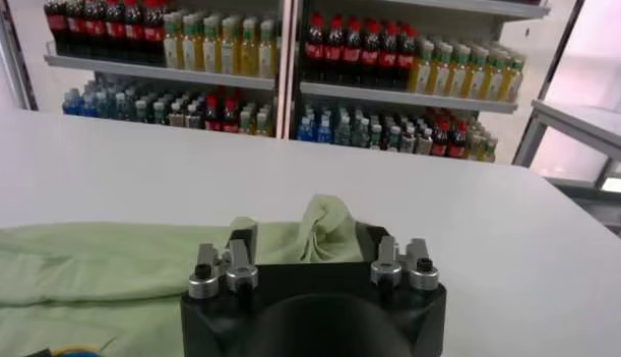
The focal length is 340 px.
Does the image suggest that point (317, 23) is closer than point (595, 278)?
No

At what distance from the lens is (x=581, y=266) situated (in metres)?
0.35

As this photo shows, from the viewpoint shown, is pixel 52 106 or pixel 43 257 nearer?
pixel 43 257

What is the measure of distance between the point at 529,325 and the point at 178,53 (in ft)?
4.54

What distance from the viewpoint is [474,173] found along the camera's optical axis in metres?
0.54

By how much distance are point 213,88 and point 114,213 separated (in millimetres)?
1321

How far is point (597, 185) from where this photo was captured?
7.301ft

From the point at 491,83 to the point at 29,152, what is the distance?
4.776ft

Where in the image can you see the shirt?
[326, 221]

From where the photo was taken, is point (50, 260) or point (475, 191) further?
point (475, 191)

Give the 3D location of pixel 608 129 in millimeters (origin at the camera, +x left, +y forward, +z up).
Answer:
(-803, 888, 131)

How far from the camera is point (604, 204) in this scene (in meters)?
2.26

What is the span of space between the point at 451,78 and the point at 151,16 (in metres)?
1.18

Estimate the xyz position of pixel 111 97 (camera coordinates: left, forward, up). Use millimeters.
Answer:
(824, 1387, 336)

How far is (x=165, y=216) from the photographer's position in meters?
0.35

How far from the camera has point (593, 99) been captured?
78.22 inches

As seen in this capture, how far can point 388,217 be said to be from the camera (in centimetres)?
40.1

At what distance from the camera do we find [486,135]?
1.45 m
